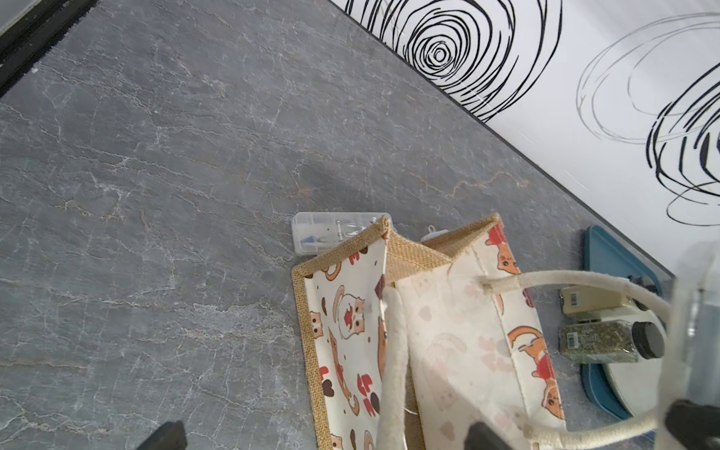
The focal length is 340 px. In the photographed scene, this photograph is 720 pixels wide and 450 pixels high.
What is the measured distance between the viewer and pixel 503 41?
549 millimetres

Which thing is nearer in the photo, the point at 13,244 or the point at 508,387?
the point at 13,244

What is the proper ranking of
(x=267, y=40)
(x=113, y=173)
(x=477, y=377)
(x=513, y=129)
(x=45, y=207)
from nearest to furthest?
(x=45, y=207) < (x=113, y=173) < (x=477, y=377) < (x=267, y=40) < (x=513, y=129)

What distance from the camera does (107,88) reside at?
0.999 feet

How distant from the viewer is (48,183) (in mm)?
256

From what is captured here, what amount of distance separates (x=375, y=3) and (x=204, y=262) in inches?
17.75

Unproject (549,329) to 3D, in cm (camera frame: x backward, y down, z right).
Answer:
(-53.1, 14.6, 27.6)

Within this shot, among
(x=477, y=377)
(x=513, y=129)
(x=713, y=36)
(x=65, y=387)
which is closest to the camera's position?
(x=65, y=387)

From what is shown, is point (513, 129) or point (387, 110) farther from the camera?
point (513, 129)

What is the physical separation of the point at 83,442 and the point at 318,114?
37.5cm

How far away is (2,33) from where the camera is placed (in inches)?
12.19

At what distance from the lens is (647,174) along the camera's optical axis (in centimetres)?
66.3

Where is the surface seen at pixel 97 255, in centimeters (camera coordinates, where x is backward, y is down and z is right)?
(-25.9, 2.4, -21.7)

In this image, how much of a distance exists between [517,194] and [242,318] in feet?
1.584

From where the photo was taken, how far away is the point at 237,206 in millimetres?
336

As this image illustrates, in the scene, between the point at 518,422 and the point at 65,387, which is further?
the point at 518,422

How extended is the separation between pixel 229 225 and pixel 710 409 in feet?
1.108

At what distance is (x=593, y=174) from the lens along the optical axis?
68.6 centimetres

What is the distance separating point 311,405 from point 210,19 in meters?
0.410

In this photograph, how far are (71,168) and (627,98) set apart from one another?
2.391 ft

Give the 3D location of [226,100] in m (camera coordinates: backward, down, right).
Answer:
(-0.367, -0.127, -0.148)

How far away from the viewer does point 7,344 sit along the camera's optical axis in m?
0.214

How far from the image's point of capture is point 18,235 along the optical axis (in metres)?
0.236
